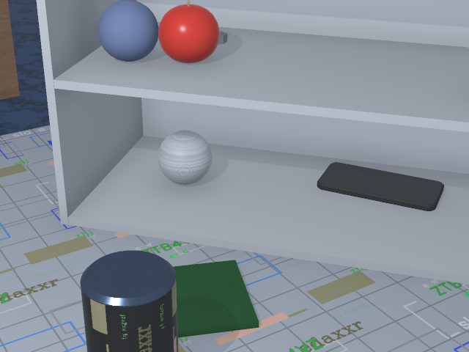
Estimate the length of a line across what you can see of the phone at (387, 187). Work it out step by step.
Real size: about 14.4 cm
Opposite edges: (322, 175), (439, 197)
Apparent size = sqrt((439 - 322)^2 + (197 - 175)^2) = 119 px
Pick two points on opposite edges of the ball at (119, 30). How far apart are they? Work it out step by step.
Real size: about 6.4 cm
Opposite edges: (98, 30), (157, 30)
Apparent size = 157 - 98 = 59 px
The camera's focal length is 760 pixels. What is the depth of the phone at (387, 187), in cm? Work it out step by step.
Depth = focal length * real size / apparent size = 760 * 14.4 / 119 = 92.0 cm
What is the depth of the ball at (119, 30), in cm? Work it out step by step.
Depth = focal length * real size / apparent size = 760 * 6.4 / 59 = 82.4 cm
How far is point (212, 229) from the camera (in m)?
0.848
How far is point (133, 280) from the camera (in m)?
0.585
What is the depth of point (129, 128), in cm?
102.1
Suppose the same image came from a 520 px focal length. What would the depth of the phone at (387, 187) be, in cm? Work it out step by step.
Depth = focal length * real size / apparent size = 520 * 14.4 / 119 = 62.9 cm
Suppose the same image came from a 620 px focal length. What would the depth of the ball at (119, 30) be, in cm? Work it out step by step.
Depth = focal length * real size / apparent size = 620 * 6.4 / 59 = 67.3 cm
